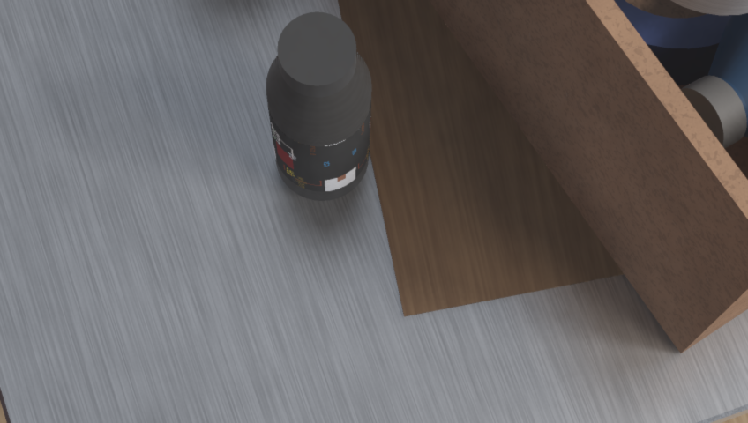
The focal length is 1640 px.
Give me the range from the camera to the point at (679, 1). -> The z-distance from the camera to the point at (679, 1) is 66.0 centimetres.
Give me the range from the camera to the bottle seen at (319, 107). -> The z-distance from the camera to the bottle seen at (319, 107) is 63.7 centimetres.
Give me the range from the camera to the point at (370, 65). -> The z-distance from the camera to the point at (370, 65) is 75.9 centimetres.
